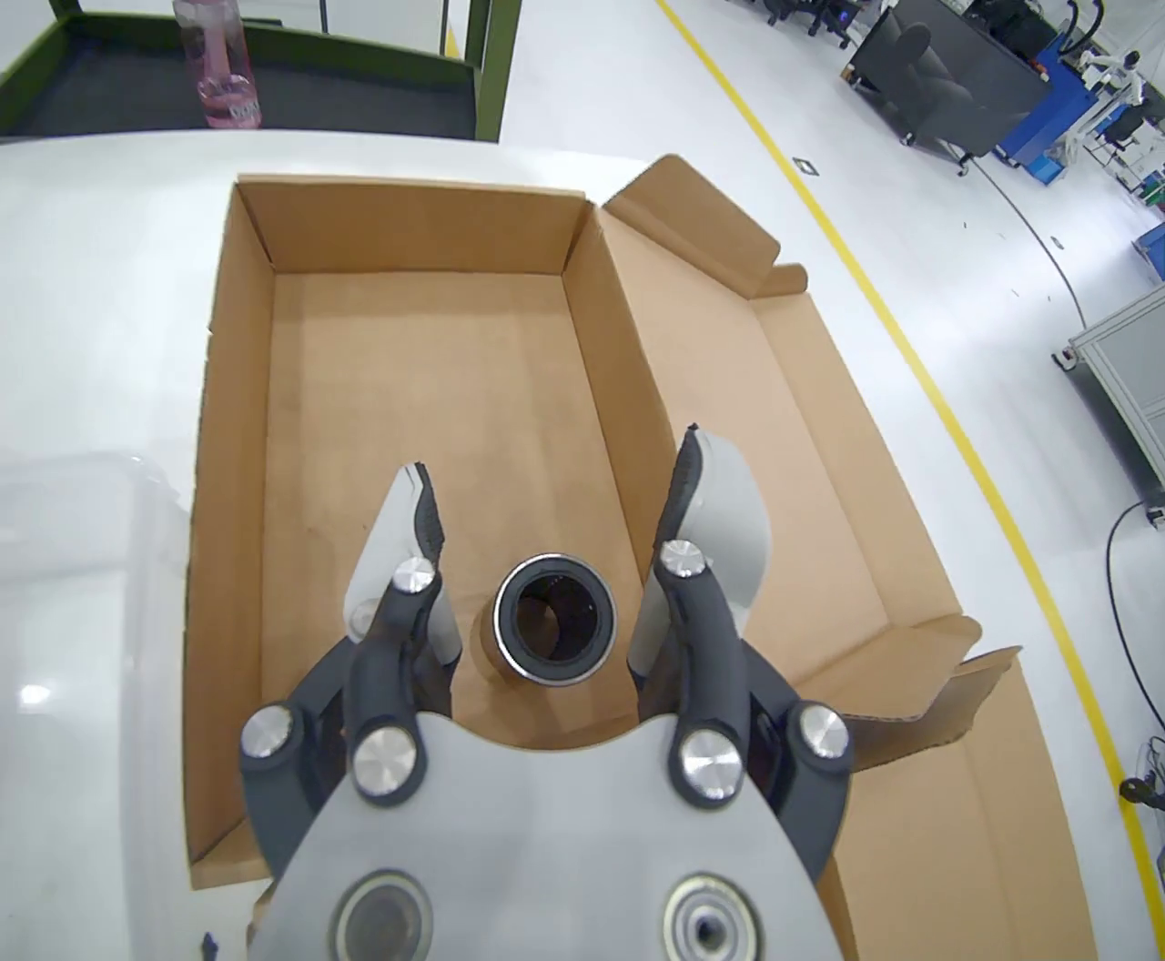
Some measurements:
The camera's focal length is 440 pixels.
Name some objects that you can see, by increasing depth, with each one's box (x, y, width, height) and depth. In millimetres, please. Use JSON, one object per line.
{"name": "black cylindrical ring", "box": [482, 553, 135, 133], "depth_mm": 228}
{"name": "brown cardboard box", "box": [184, 157, 817, 729], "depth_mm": 310}
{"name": "pink plastic bottle", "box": [173, 0, 88, 129], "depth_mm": 487}

